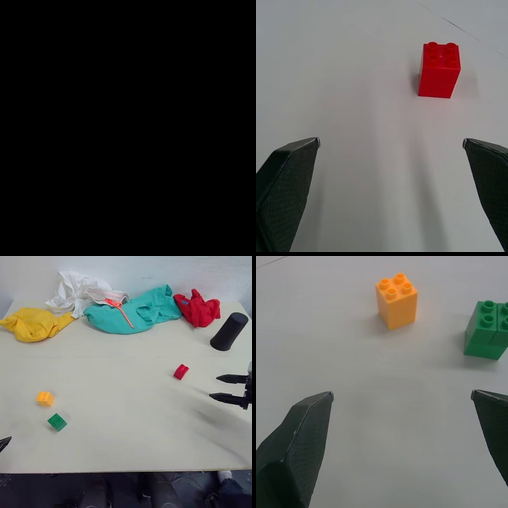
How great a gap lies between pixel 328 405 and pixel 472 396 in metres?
0.068

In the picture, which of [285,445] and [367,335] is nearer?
[285,445]

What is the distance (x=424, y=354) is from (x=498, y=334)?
60 millimetres

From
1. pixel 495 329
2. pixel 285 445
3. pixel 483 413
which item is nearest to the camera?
pixel 285 445

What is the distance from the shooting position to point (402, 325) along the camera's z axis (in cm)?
20.5

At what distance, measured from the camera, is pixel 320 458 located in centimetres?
8.1

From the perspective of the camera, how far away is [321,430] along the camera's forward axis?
3.28 inches

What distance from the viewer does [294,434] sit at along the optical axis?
61 mm

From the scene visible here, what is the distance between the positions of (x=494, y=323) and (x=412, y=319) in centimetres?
7.4

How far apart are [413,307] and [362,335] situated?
55 millimetres

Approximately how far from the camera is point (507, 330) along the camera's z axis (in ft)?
0.505

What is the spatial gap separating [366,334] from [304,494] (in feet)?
0.536

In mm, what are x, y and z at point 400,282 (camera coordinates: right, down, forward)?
(17, -89, 183)

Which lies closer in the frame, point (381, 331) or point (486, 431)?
point (486, 431)

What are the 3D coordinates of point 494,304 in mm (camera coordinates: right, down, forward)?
(88, -61, 162)

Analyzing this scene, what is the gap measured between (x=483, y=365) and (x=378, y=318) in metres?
0.110

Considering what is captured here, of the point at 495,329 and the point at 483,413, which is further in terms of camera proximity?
the point at 495,329

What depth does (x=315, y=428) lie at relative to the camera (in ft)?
0.251

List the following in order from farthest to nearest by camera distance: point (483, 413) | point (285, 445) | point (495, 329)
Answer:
point (495, 329)
point (483, 413)
point (285, 445)

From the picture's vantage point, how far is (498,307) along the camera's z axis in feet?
0.535

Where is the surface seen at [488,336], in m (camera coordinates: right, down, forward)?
(0.084, -0.036, 0.162)

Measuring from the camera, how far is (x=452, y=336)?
0.193 m

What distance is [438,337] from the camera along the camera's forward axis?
0.637 ft
